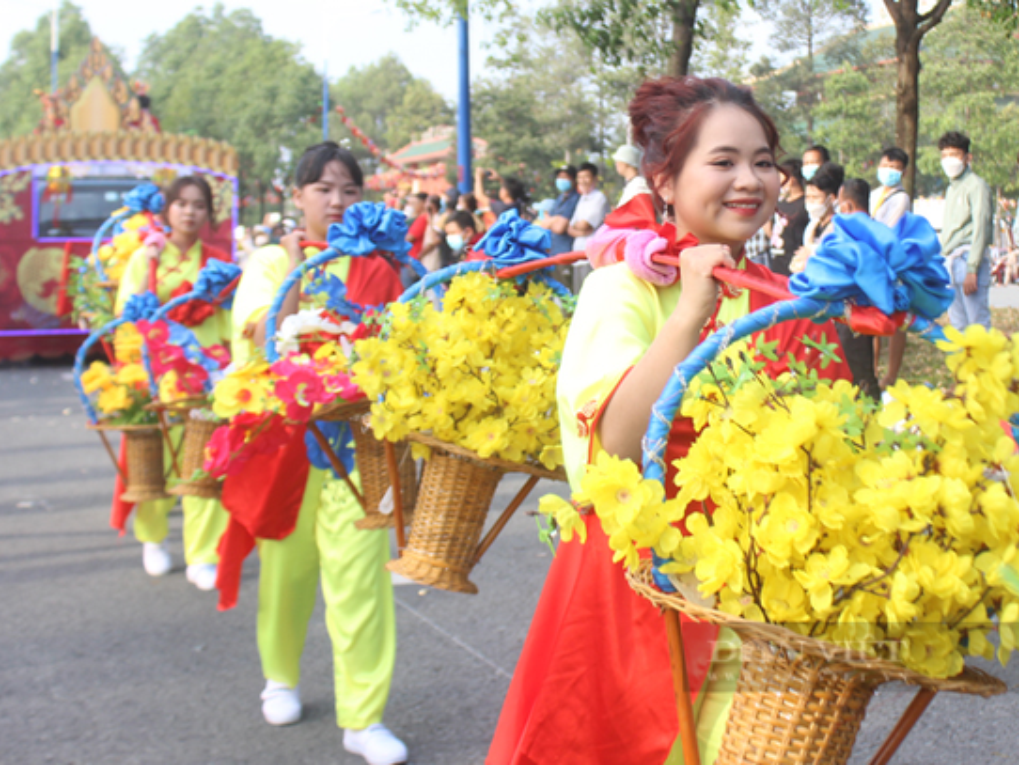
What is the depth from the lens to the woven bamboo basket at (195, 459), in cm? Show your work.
Edge pixels: (197, 409), (177, 494)
True size across the view: about 33.8 cm
Size in the image = sqrt((197 - 177)^2 + (494 - 409)^2) = 87 px
Focal length: about 1110 px
Depth = focal length * true size / size in the image = 1110 * 33.8 / 87 = 431.2 cm
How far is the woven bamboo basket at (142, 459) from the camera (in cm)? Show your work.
Edge pixels: (137, 425), (145, 501)
True size across the view: about 36.3 cm
Size in the image = sqrt((145 - 137)^2 + (501 - 425)^2) = 76 px
Depth = focal length * true size / size in the image = 1110 * 36.3 / 76 = 530.2 cm
